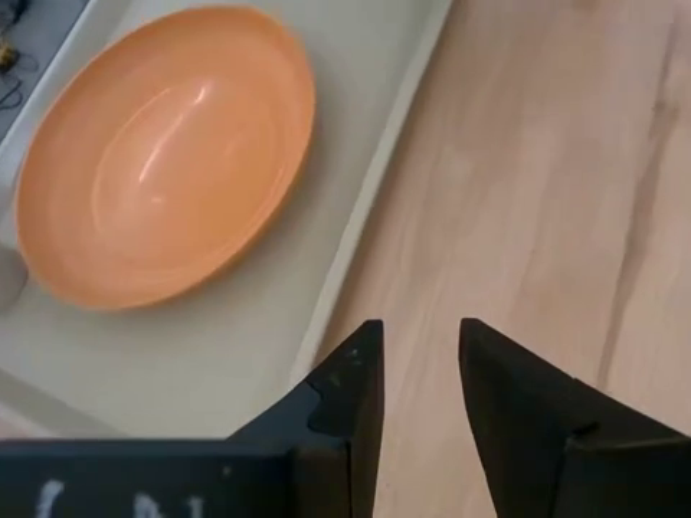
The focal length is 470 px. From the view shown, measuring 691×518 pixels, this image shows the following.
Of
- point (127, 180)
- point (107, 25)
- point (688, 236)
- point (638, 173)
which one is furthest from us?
point (107, 25)

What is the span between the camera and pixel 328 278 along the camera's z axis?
0.274 metres

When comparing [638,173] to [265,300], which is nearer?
[638,173]

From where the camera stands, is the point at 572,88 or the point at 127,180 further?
the point at 127,180

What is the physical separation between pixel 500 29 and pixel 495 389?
0.310 m

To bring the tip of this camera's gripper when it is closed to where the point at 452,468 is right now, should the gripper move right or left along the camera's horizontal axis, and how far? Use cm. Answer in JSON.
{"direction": "right", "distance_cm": 3.8}

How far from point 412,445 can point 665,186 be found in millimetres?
198

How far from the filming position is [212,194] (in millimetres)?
353

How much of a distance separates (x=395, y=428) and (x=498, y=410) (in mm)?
188

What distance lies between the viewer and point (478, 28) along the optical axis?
32.3 centimetres

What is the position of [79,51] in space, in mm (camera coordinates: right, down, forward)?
(-246, -194, 451)

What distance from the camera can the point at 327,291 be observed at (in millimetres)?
272

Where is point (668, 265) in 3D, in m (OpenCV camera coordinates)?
(0.168, 0.003, 0.230)

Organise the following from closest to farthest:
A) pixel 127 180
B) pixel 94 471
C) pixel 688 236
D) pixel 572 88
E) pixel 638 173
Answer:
pixel 94 471
pixel 688 236
pixel 638 173
pixel 572 88
pixel 127 180

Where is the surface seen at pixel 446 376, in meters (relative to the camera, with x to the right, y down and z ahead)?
(0.056, 0.064, 0.252)

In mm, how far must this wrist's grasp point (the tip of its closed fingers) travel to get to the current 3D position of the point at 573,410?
49

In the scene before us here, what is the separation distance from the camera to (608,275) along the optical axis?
0.784ft

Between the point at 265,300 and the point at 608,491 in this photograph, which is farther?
the point at 265,300

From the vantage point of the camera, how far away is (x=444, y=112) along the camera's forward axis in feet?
1.016

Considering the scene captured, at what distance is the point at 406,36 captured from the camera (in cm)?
34.0

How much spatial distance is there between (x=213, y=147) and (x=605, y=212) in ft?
0.918

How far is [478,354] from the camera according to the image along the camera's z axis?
0.284ft

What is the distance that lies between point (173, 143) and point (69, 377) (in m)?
0.192

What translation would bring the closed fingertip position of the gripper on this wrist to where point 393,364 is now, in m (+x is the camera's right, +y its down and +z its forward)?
(0.010, 0.040, 0.156)

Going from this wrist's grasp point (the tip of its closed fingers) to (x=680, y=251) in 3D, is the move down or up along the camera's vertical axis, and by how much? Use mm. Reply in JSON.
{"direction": "up", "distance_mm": 24}

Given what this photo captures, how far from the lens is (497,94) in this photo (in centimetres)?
30.0

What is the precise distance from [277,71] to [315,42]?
0.047 m
